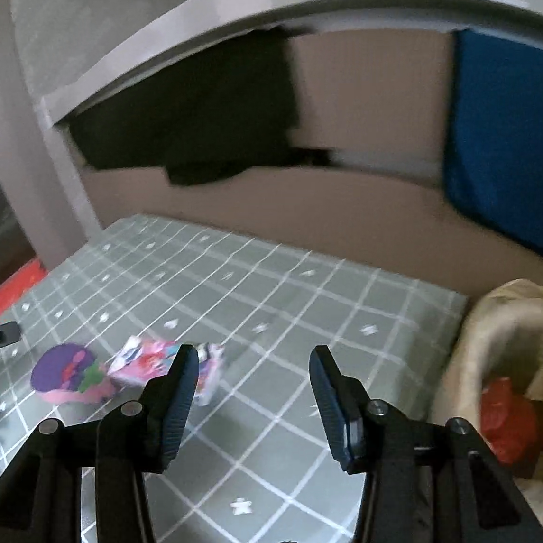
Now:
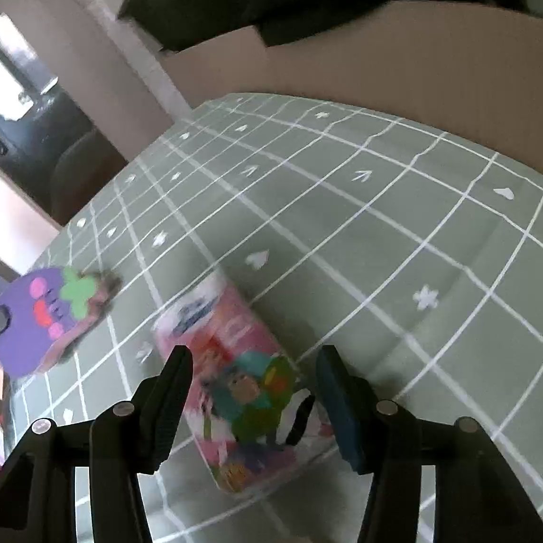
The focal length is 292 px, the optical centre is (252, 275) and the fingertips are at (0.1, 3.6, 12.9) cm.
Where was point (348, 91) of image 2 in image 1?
[222, 221]
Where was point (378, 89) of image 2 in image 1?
[240, 221]
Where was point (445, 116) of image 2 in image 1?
[282, 235]
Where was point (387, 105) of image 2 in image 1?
[246, 230]
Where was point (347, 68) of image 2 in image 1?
[222, 206]
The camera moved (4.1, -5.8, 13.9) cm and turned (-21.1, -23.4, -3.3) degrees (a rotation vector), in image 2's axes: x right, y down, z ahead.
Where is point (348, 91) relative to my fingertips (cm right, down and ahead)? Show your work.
In image 1: (222, 221)
Lens distortion: too large to triangulate
Depth by eye ~ 24.1 cm
Right of the camera ~ 9.6 cm
Down from the camera ~ -18.6 cm
Offset = (right, down, depth) - fingertips = (9.6, -18.6, 24.1) - (0.1, 3.6, 12.9) = (9.5, -22.2, 11.2) cm
Between the fingers? no
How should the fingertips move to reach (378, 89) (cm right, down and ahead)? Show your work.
In image 1: (240, 221)
Lens distortion: too large to triangulate
Depth by eye ~ 20.7 cm
Right of the camera ~ 11.3 cm
Down from the camera ~ -16.8 cm
Offset = (right, down, depth) - fingertips = (11.3, -16.8, 20.7) - (0.1, 3.6, 12.9) = (11.2, -20.4, 7.8) cm
Between the fingers? no
